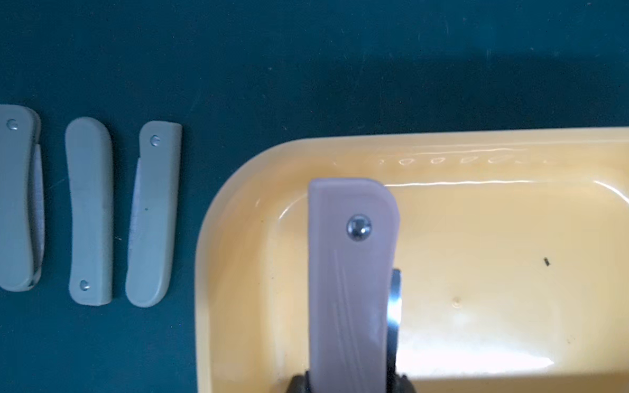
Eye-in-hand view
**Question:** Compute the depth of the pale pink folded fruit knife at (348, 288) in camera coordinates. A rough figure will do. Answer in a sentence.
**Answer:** It's about 0.08 m away.

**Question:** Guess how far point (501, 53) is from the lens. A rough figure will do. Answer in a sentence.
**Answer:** Its depth is about 0.19 m.

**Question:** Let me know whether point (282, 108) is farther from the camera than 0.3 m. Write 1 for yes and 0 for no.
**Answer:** 0

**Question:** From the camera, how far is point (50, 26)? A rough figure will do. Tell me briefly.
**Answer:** Looks like 0.23 m.

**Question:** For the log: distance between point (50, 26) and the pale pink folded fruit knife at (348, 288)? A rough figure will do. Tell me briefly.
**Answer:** Around 0.24 m, point to point.

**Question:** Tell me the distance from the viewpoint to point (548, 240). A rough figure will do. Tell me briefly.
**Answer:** Looks like 0.18 m.

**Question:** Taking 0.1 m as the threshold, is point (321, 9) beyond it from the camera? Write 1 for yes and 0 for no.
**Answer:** 1

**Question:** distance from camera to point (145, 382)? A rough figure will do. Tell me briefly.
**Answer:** About 0.22 m from the camera.

